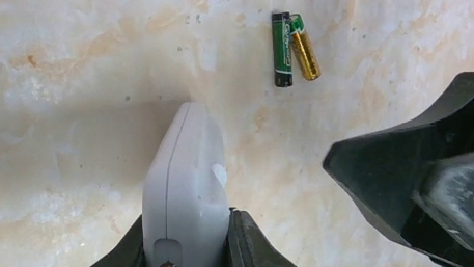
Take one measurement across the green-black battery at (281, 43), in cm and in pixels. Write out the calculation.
Physical size ≈ 4.2 cm
Endpoints: (281, 13), (282, 86)
Size in the image = √((282 − 281)² + (86 − 13)²) = 73 px
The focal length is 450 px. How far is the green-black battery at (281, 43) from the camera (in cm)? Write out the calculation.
Depth = focal length × physical size ÷ size in the image = 450 × 4.2 ÷ 73 = 25.9 cm
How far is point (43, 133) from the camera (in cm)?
18.4
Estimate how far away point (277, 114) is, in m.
0.28
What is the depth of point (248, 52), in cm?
25.3
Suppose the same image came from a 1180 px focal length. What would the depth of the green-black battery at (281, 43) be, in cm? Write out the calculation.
Depth = focal length × physical size ÷ size in the image = 1180 × 4.2 ÷ 73 = 67.9 cm
